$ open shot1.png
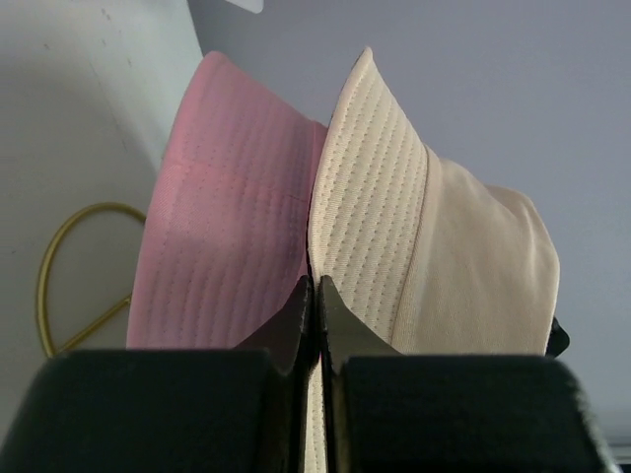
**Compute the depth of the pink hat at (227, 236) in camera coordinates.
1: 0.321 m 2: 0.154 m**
2

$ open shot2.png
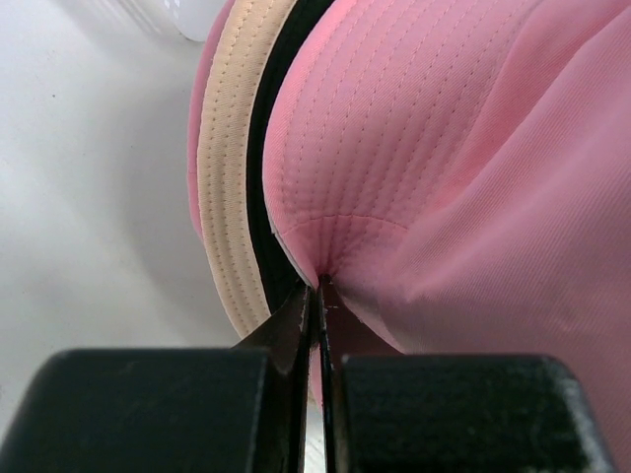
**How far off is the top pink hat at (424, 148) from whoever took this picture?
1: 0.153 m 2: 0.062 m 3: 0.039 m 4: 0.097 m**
1

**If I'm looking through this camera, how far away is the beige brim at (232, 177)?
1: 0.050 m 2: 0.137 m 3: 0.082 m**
2

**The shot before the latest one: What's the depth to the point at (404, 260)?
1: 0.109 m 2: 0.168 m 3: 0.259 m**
2

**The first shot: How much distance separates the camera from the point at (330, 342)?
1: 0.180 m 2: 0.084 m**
2

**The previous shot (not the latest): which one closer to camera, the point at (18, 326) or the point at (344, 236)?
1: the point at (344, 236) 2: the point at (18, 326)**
1

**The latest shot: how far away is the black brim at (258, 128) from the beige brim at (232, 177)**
0.020 m

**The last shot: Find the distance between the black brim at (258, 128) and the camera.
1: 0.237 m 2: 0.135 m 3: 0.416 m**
2

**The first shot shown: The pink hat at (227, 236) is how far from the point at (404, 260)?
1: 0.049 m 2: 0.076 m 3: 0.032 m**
2

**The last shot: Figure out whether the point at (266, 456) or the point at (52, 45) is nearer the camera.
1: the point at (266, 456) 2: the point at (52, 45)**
1

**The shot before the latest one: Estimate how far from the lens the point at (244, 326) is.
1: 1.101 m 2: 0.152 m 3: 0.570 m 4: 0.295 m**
2

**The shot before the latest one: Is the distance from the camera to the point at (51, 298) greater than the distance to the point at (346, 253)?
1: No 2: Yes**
2

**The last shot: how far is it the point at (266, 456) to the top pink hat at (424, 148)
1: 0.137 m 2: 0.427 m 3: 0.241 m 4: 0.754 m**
1

